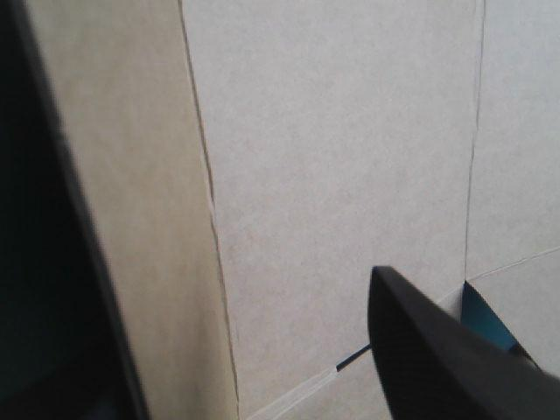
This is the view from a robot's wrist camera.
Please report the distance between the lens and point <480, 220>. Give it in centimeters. 29.0 centimeters
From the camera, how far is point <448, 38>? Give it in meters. 0.226 meters
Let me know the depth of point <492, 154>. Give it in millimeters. 278 millimeters
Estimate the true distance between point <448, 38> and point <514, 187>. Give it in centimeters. 13.6 centimeters
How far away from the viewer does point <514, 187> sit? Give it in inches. 12.1 inches
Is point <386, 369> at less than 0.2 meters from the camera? Yes
